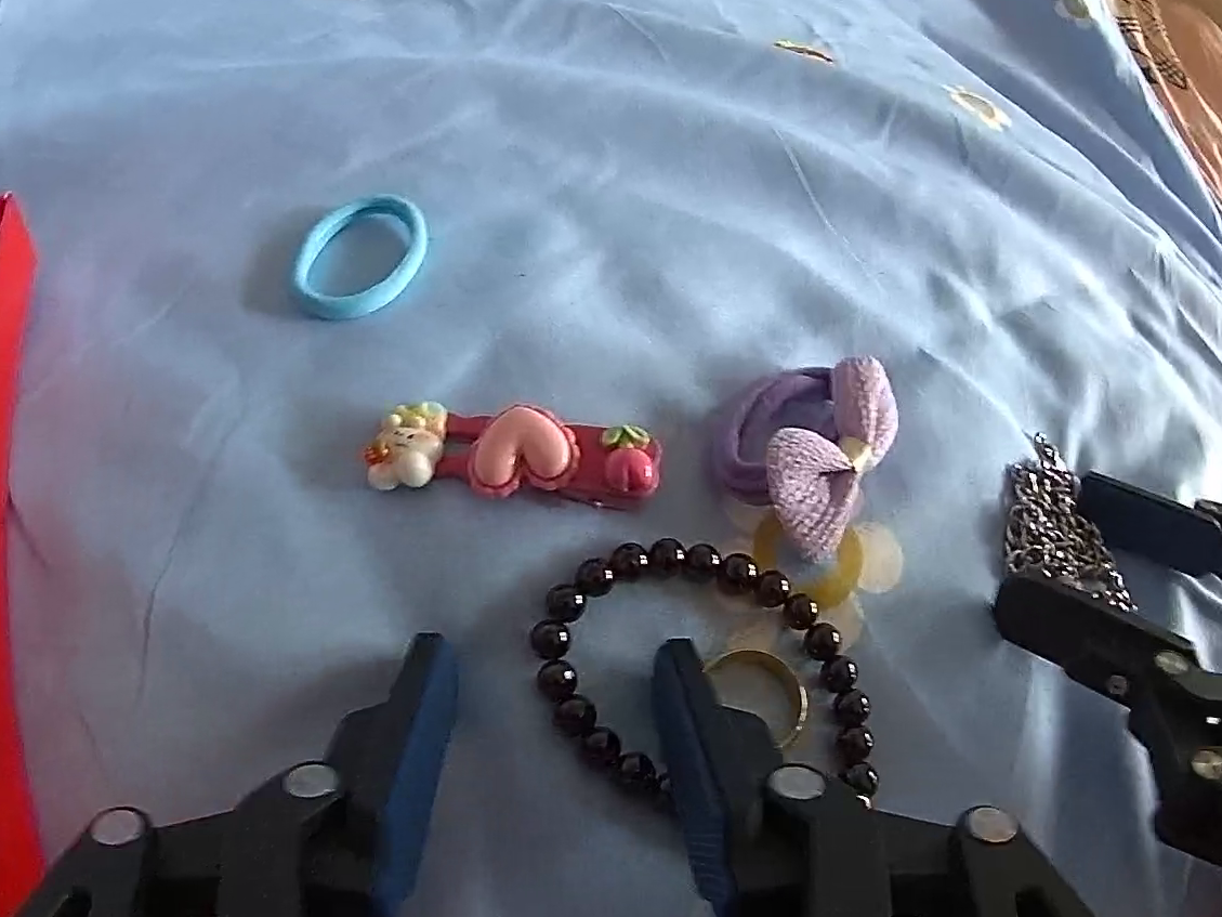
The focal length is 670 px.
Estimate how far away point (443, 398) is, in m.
0.144
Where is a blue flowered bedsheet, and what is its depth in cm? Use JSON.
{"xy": [724, 86], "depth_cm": 21.1}
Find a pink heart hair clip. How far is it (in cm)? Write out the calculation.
Location: (611, 467)
Edge pixels: (372, 441), (659, 462)
Size in pixels = √((659 − 372)² + (462 − 441)²) = 288 px
Actual size ≈ 5.8 cm
Distance from the camera = focal length × actual size / size in pixels = 670 × 5.8 / 288 = 13.5 cm
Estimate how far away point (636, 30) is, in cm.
22.0
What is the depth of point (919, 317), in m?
0.175
